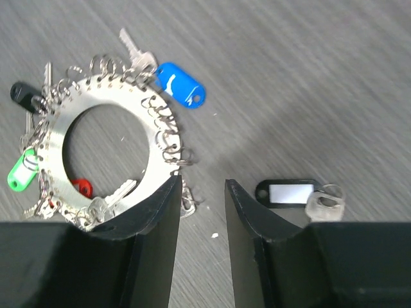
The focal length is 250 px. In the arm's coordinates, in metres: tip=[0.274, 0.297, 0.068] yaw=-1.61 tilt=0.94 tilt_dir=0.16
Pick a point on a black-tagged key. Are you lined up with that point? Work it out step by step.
Black-tagged key: pixel (292, 192)
Going straight down, the gripper lands at: (219, 179)
Error right in the image: about 0.054 m
Error up in the image: about -0.008 m
Image right, in the arm's axes = (cos(yaw), sin(yaw)) = (cos(-1.61), sin(-1.61)) = (-0.039, -0.999)
Image up, in the arm's axes = (-sin(yaw), cos(yaw)) = (0.999, -0.039)
Move = error right * image right + error up * image up = 0.054 * (-0.039, -0.999) + (-0.008) * (0.999, -0.039) = (-0.010, -0.054) m
New position = tip + move = (0.274, 0.297) + (-0.010, -0.054) = (0.264, 0.243) m
Length of the move = sqrt((-0.010)^2 + (-0.054)^2) = 0.055 m
Lined up (within 0.02 m)? 0.055 >= 0.02, so no
